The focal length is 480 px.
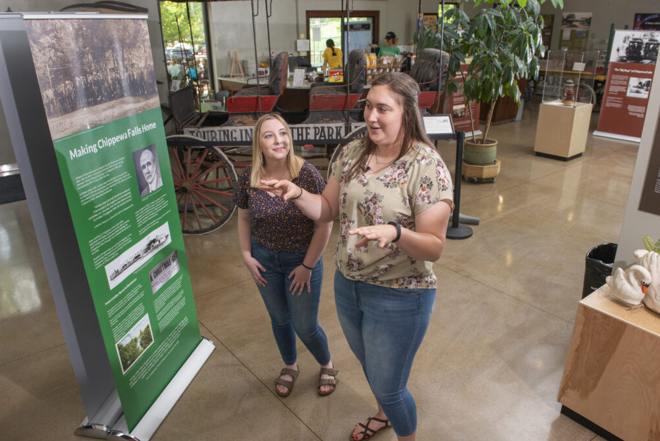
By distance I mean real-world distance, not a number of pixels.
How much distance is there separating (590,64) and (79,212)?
26.3ft

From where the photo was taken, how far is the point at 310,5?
11355 mm

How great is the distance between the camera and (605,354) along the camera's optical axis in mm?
2256

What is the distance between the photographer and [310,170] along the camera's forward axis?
224cm

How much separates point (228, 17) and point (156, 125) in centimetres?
867

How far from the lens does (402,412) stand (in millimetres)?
1968

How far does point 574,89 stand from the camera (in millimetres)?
7278

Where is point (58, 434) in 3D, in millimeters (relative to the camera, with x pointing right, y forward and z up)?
(-1439, 2530, -1138)

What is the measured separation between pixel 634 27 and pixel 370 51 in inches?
280

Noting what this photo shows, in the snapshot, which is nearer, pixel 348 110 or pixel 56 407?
pixel 56 407

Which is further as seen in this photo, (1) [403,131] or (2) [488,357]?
(2) [488,357]

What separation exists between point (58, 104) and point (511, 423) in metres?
2.61

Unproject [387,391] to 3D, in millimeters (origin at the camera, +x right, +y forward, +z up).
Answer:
(230, 1909, -685)

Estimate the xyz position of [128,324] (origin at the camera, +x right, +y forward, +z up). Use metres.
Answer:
(-0.98, 2.32, -0.51)

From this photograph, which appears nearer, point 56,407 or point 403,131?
point 403,131

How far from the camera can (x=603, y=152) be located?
305 inches

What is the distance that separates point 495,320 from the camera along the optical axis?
3.40 metres

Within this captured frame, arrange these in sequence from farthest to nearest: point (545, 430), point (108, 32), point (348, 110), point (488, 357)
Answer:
1. point (348, 110)
2. point (488, 357)
3. point (545, 430)
4. point (108, 32)

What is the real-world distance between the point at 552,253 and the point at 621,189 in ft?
7.86

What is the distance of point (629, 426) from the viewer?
2249 mm

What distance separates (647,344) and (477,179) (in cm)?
461

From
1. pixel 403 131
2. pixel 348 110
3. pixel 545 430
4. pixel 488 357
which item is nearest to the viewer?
pixel 403 131

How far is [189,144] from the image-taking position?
4.83 m
